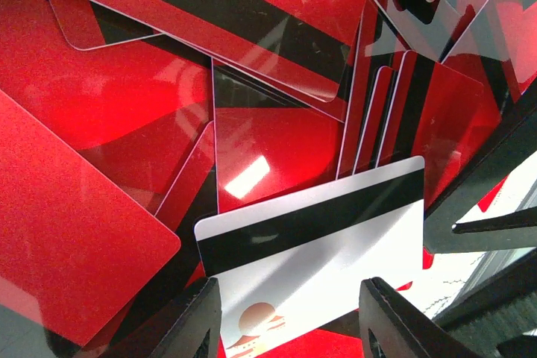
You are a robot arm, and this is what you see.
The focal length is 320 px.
[request] What is the red credit card near (54,218)'s position relative to the fingertips, in the tool frame?
Options: right 56 millimetres; down 31 millimetres; back 8 millimetres | left 56 millimetres; up 31 millimetres; back 8 millimetres | right 56 millimetres; up 31 millimetres; back 8 millimetres | left 56 millimetres; down 31 millimetres; back 8 millimetres
[reply] left 56 millimetres; up 31 millimetres; back 8 millimetres
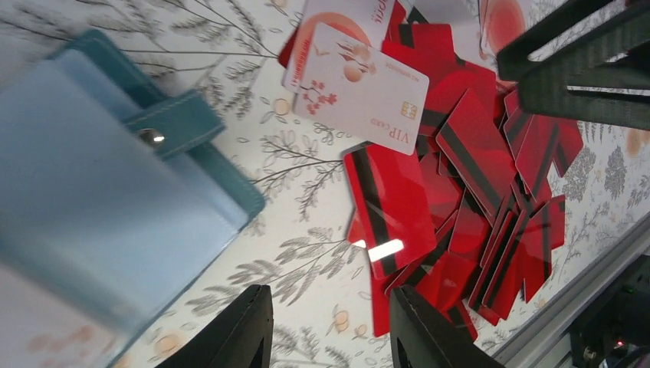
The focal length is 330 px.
[request] What is the pale VIP card near (362,93)'s position relative to the fingertips, in the tool frame?
Options: right 18 millimetres; up 36 millimetres; forward 130 millimetres | right 18 millimetres; down 36 millimetres; forward 130 millimetres
[reply] right 18 millimetres; up 36 millimetres; forward 130 millimetres
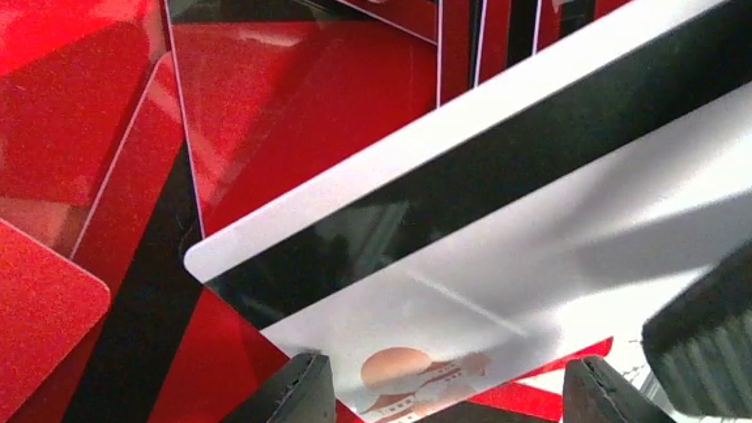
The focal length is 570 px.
[request] What is the red credit card near (504,47)'s position relative to the fingertips, in the tool frame?
Options: right 10 millimetres; down 50 millimetres; forward 35 millimetres | right 10 millimetres; up 50 millimetres; forward 35 millimetres
[reply] right 10 millimetres; up 50 millimetres; forward 35 millimetres
